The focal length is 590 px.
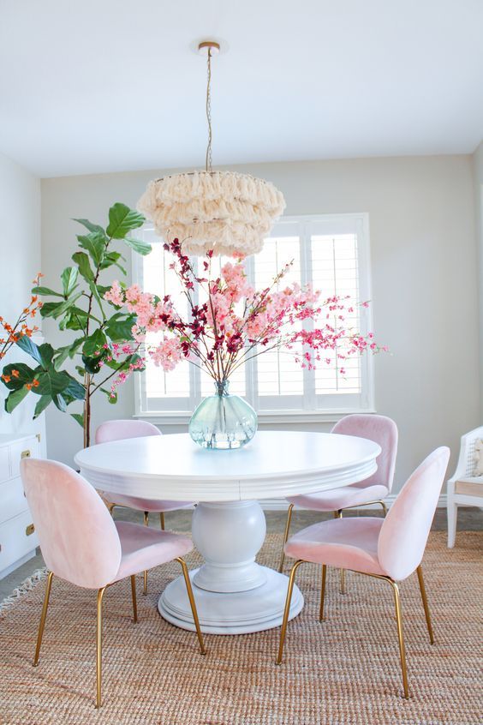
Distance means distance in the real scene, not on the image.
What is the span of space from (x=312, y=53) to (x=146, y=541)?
2.44m

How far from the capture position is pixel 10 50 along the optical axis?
287 centimetres

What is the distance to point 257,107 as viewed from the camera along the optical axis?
358 cm

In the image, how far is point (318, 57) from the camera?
3.00 meters

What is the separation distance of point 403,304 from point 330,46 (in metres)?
2.13

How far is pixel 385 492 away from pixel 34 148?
3.30m

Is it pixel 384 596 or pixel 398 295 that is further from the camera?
pixel 398 295

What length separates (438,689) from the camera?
198 centimetres

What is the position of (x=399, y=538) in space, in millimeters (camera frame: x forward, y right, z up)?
(1896, 506, -564)

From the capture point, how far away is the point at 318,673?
6.89ft

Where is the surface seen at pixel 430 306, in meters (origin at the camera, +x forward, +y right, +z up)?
(4.52, 1.44, 0.43)

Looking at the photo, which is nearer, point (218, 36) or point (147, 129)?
point (218, 36)

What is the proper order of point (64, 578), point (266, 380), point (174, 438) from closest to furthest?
1. point (64, 578)
2. point (174, 438)
3. point (266, 380)

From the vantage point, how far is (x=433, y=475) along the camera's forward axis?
1.94m

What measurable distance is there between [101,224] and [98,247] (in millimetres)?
1111

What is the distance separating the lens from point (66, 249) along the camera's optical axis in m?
4.79

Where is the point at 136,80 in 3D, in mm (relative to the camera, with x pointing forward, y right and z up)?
(3195, -566, 1523)

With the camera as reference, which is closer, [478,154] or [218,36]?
[218,36]

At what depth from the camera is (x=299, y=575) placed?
3074 millimetres

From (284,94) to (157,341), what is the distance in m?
2.08

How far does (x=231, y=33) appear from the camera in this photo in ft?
9.12

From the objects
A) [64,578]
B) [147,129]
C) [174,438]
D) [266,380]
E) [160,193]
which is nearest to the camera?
[64,578]

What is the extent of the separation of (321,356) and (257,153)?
158cm
